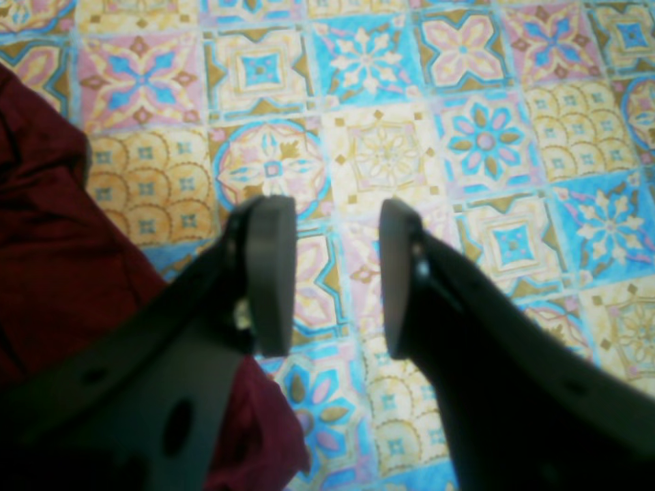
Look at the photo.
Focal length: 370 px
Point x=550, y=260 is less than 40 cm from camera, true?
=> Yes
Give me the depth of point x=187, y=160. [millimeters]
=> 272 mm
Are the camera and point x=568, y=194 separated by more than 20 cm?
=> Yes
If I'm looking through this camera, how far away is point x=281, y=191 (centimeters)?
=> 27.5 cm
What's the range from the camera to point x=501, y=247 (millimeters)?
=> 284 mm
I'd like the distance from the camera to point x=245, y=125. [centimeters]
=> 28.3 cm
